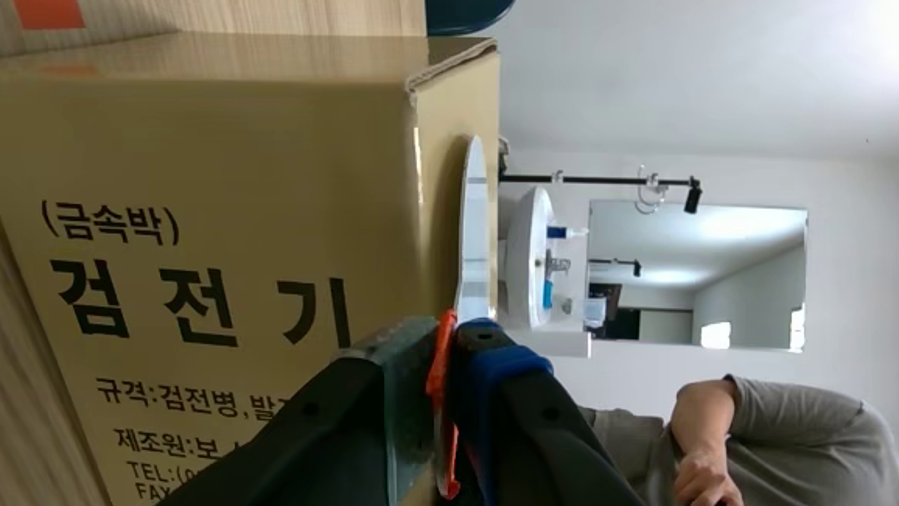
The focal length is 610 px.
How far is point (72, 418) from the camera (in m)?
0.17
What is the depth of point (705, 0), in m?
1.49
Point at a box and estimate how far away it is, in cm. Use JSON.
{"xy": [224, 206], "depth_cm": 12.6}
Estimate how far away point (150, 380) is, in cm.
15.3
